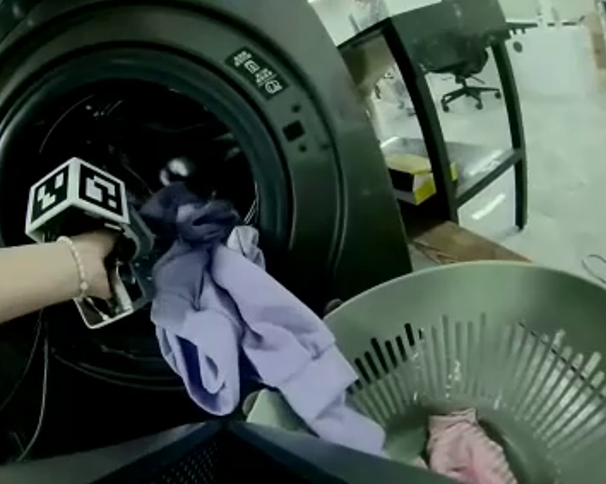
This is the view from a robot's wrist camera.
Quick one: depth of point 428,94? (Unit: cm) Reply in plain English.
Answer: From the lens, point 428,94 is about 61.8 centimetres away.
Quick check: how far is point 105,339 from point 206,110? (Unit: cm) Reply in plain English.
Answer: The distance separating point 105,339 and point 206,110 is roughly 33.1 centimetres.
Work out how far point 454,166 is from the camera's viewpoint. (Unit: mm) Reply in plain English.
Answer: Point 454,166 lies at roughly 829 millimetres from the camera.
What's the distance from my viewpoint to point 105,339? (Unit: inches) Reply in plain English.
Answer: Measured from the camera, point 105,339 is 11.0 inches away.
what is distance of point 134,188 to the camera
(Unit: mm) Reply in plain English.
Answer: The distance from the camera to point 134,188 is 593 millimetres.
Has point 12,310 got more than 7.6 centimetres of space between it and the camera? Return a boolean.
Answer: True
